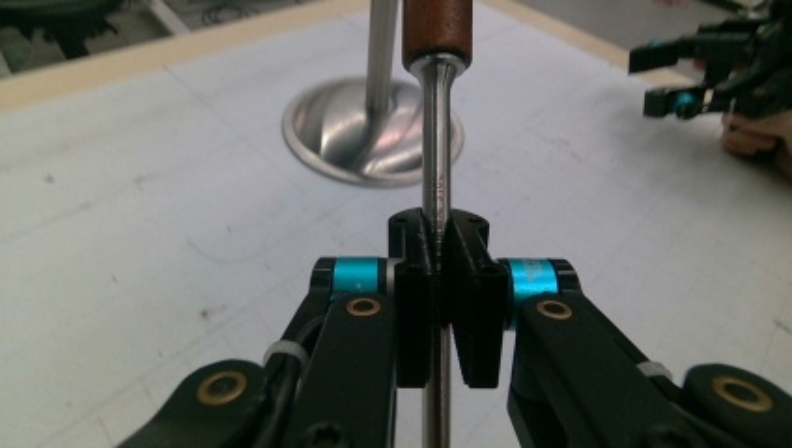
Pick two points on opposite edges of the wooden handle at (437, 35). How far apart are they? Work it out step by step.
Physical span ≈ 1.8 cm
Opposite edges: (404, 35), (471, 35)
Span in pixels = 471 - 404 = 67 px
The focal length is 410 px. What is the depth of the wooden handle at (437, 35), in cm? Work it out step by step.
Distance from the camera = focal length * physical span / span in pixels = 410 * 1.8 / 67 = 11.0 cm
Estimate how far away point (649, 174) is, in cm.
34.0
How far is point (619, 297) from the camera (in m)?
0.253
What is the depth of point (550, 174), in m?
0.325
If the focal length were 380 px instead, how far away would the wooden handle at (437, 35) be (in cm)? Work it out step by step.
Distance from the camera = focal length * physical span / span in pixels = 380 * 1.8 / 67 = 10.2 cm
